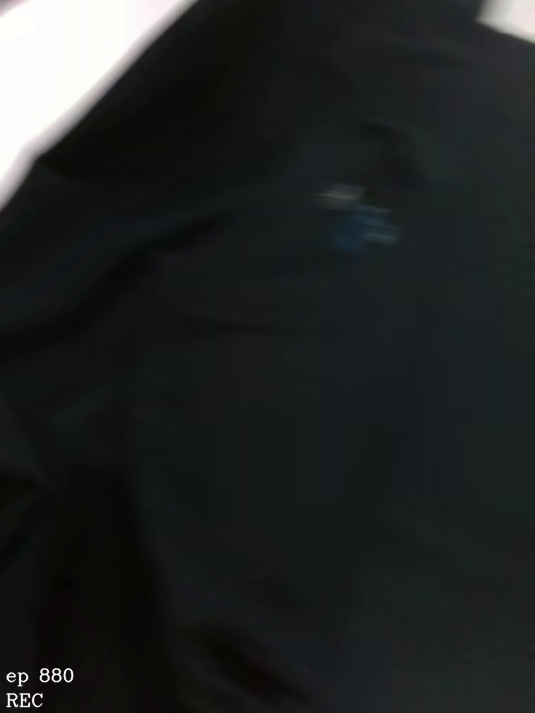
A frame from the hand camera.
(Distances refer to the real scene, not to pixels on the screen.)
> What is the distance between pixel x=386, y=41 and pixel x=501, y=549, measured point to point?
323 mm.
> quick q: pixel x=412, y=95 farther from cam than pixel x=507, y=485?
Yes.
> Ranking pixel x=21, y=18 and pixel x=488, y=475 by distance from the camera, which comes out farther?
Pixel x=21, y=18.
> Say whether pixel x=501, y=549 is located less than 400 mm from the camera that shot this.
Yes.
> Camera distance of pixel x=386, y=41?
431 mm.
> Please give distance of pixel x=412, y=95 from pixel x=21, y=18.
225 mm.
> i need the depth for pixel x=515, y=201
369 mm.
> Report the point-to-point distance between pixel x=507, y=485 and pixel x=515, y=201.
169 mm.
